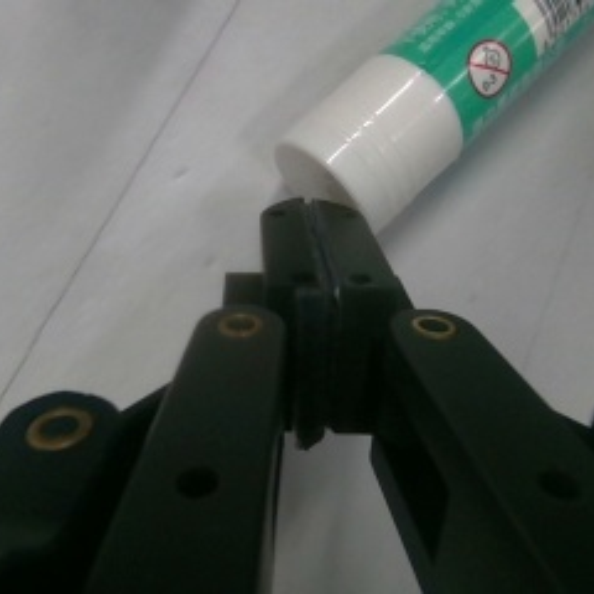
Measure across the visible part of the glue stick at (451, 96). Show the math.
Physical size ~ 2.4 cm
Endpoints: (399, 41), (481, 127)
Size in pixels = sqrt((481 - 399)**2 + (127 - 41)**2) = 119 px
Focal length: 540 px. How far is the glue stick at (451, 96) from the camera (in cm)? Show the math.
Depth = focal length * physical size / size in pixels = 540 * 2.4 / 119 = 10.9 cm
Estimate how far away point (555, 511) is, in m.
0.049
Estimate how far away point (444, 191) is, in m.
0.121
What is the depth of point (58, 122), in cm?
11.3
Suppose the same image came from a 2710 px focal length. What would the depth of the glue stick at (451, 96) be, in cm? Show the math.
Depth = focal length * physical size / size in pixels = 2710 * 2.4 / 119 = 54.7 cm
